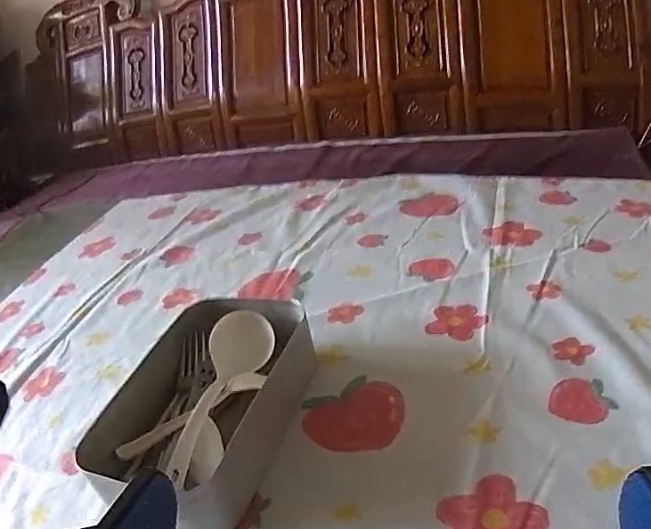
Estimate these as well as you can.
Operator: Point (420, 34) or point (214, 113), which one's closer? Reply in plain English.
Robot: Going with point (420, 34).
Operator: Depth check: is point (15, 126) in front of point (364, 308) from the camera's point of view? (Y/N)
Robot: N
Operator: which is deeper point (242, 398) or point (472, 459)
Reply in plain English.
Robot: Point (242, 398) lies farther out.
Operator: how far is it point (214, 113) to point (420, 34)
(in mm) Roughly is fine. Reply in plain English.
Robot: That's roughly 653 millimetres.
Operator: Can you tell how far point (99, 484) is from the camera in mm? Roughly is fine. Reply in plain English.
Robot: It's about 324 millimetres away.
